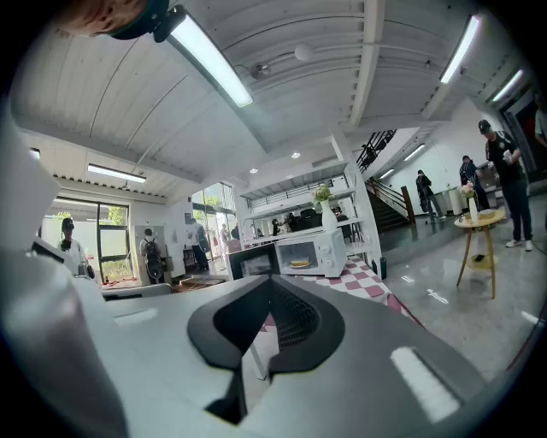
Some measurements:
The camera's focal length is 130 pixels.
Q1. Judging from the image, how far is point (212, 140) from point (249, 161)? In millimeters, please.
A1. 934 mm.

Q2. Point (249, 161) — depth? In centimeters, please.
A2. 275.2 cm.

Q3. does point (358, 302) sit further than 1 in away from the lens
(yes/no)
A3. Yes.

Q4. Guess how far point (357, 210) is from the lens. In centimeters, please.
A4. 201.3 cm.

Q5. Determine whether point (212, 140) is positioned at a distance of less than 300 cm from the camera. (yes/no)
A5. Yes.

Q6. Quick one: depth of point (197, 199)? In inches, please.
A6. 182.0 in.

